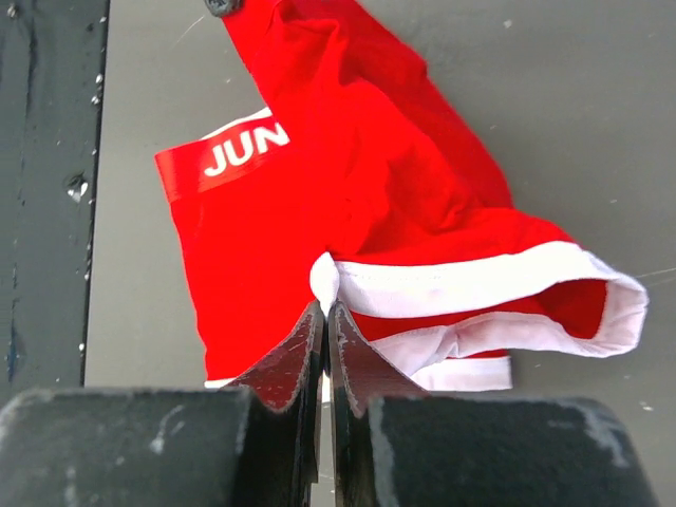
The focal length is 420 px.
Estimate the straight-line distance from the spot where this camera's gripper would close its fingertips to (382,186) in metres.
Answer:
0.050

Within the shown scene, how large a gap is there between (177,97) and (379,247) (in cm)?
22.5

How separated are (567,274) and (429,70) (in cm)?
16.5

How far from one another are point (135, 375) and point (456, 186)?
26.6cm

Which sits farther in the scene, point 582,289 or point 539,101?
point 539,101

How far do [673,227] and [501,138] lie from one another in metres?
0.107

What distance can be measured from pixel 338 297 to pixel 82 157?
0.270m

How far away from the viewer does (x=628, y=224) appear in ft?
0.770

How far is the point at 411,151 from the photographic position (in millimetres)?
153

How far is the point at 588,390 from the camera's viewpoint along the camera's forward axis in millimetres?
238

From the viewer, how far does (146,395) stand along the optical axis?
0.112ft

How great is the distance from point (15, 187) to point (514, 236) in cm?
36.1

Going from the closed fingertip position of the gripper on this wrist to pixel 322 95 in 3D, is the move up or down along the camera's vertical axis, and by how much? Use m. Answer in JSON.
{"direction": "up", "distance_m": 0.081}

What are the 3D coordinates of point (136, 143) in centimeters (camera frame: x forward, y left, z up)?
(30.3, 14.8, 8.4)

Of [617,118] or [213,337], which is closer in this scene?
[617,118]

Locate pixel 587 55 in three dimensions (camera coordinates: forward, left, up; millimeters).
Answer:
(240, -147, 118)

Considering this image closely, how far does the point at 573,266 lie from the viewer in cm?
15.4

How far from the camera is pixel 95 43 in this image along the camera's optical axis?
31.0 centimetres

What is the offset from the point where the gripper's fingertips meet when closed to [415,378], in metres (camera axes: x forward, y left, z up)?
(0.100, -0.051, -0.053)

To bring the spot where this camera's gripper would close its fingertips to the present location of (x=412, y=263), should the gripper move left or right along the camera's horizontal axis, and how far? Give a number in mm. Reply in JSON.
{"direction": "right", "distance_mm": 31}

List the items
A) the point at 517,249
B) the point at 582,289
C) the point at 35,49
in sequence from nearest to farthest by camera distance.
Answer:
the point at 517,249, the point at 582,289, the point at 35,49

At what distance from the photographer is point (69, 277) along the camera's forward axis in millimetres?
311

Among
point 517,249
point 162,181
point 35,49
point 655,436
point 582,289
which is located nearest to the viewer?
point 517,249

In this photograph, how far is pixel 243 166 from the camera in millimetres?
276

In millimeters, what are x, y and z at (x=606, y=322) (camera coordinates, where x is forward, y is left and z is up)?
(197, -130, -32)

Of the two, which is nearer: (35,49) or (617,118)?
(617,118)

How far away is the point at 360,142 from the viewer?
0.497ft
